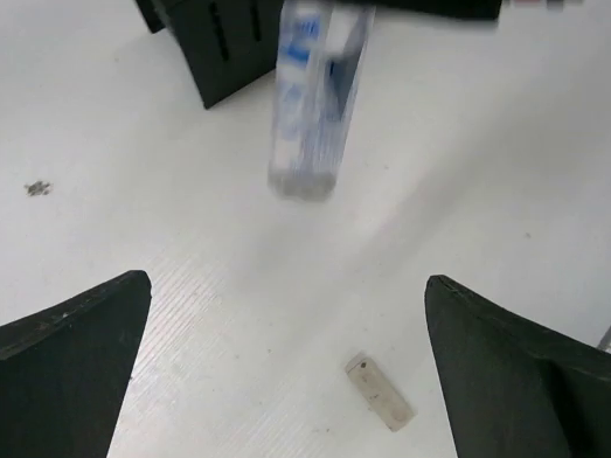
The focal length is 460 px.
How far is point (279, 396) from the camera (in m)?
0.347
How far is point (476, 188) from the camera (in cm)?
38.9
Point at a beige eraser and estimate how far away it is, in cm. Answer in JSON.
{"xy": [361, 369], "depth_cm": 34.2}
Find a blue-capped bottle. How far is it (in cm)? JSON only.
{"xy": [323, 33], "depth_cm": 13.7}
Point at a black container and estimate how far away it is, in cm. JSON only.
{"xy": [224, 30], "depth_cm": 33.7}
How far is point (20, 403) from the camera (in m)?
0.083
